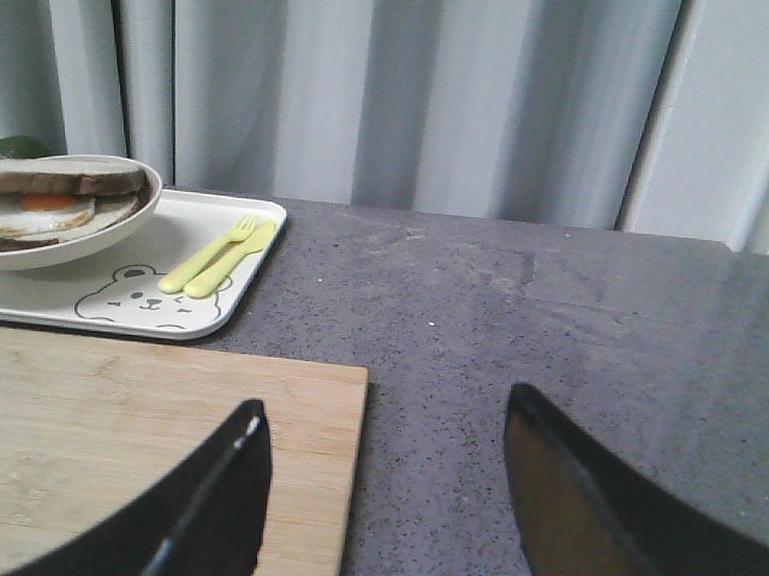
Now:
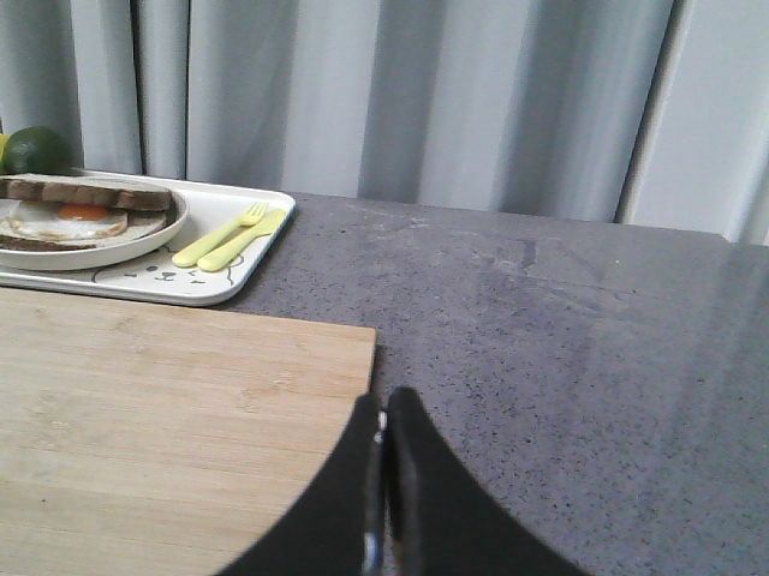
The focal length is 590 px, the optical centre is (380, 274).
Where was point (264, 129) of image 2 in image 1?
[255, 131]
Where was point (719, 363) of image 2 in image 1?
[720, 397]
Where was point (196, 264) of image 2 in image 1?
[183, 289]
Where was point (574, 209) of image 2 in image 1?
[575, 215]
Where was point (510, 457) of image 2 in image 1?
[504, 517]
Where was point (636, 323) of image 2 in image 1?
[636, 351]
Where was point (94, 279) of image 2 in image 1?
[76, 309]
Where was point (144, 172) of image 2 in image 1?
hidden
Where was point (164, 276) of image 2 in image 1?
[149, 304]
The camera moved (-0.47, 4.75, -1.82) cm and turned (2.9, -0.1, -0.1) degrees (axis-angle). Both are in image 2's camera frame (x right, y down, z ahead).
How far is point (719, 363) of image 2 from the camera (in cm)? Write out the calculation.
Match in image 1: (720, 397)
Lens distortion: small
Without the rotation = (720, 397) rotated by (-2.9, 0.1, 0.1) degrees = (725, 429)
Shift in y = 429 - 363 = 66 px
Pixels from centre = 429 - 274 = 155 px
Depth = (focal length * move down - pixels from centre * move ahead) / shift = (590 * 4.75 - 155 * (-1.82)) / 66 = (2802.5 - (-282.1)) / 66 = 3084.6 / 66 = 46.7 cm
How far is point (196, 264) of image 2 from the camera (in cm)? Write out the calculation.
Match in image 1: (183, 289)
Lens distortion: small
Without the rotation = (183, 289) rotated by (-2.9, 0.1, 0.1) degrees = (184, 319)
Shift in y = 319 - 264 = 55 px
Pixels from centre = 319 - 274 = 45 px
Depth = (focal length * move down - pixels from centre * move ahead) / shift = (590 * 4.75 - 45 * (-1.82)) / 55 = (2802.5 - (-81.9)) / 55 = 2884.4 / 55 = 52.4 cm
